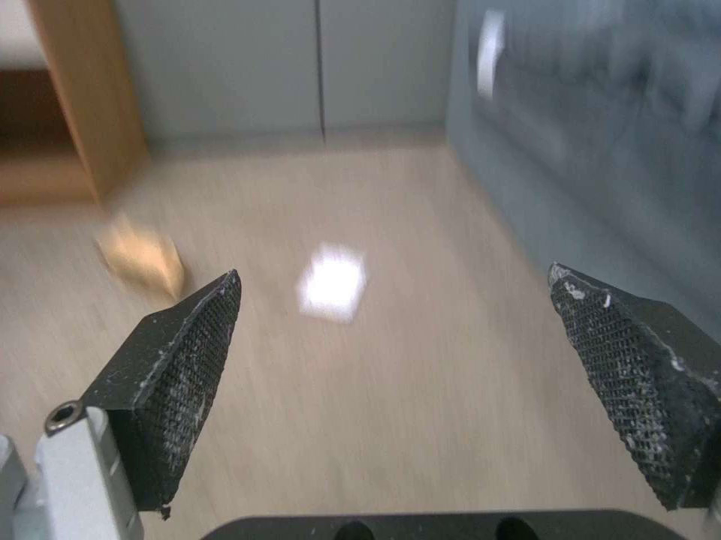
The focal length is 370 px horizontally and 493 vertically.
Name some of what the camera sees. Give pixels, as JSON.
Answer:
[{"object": "white slip", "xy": [333, 282]}]

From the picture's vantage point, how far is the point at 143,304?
498 millimetres

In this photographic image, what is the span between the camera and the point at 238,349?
429 millimetres

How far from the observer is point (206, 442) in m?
0.35

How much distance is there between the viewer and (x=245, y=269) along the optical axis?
0.53m

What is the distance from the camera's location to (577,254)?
0.37m

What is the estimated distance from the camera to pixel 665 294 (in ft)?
0.92

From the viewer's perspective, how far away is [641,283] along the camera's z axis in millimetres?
301
